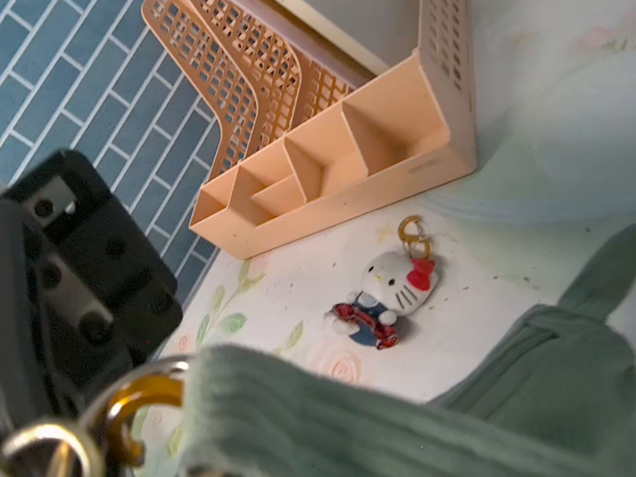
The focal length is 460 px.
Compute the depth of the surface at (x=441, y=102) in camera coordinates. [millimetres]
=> 412 millimetres
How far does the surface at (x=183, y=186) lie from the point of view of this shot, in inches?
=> 28.7 inches
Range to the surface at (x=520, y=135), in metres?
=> 0.430 metres
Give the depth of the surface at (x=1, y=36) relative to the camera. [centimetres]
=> 52.5 centimetres
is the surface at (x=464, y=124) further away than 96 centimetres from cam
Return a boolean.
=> false
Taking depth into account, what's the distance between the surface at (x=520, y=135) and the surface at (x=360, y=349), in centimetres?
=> 21.7 centimetres
